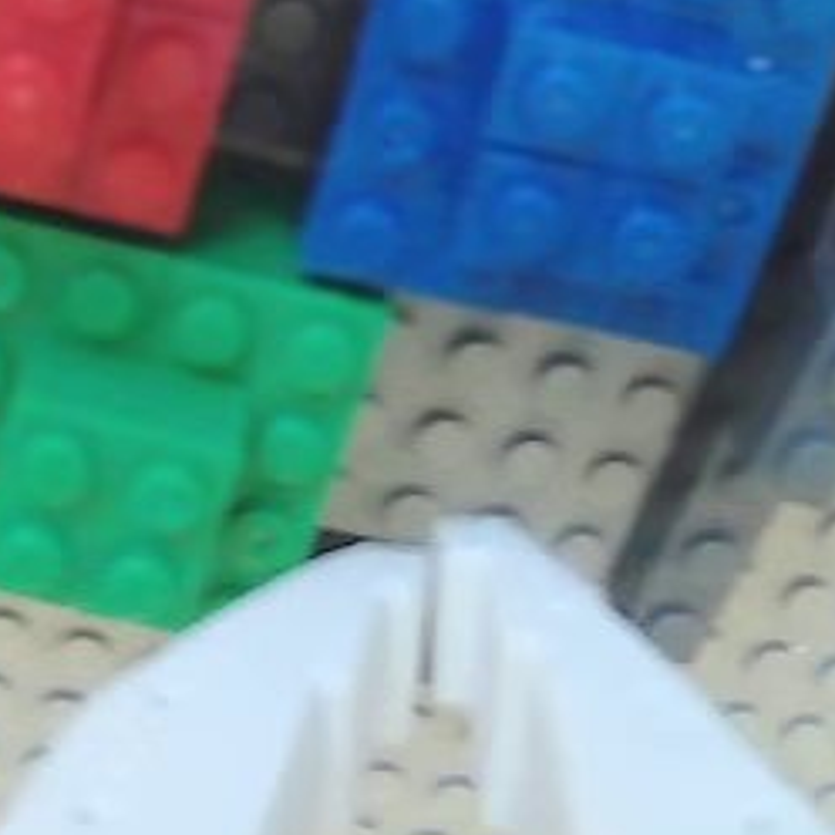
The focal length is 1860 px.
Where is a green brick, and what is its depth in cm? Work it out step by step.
Location: (119, 405)
Edge pixels: (94, 610), (169, 254)
Apparent span = √((169 − 94)² + (610 − 254)²) = 364 px
True span ≈ 2.6 cm
Depth = focal length × true span ÷ apparent span = 1860 × 2.6 ÷ 364 = 13.3 cm
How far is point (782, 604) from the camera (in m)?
0.17
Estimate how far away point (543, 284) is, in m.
0.12
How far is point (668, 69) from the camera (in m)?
0.11
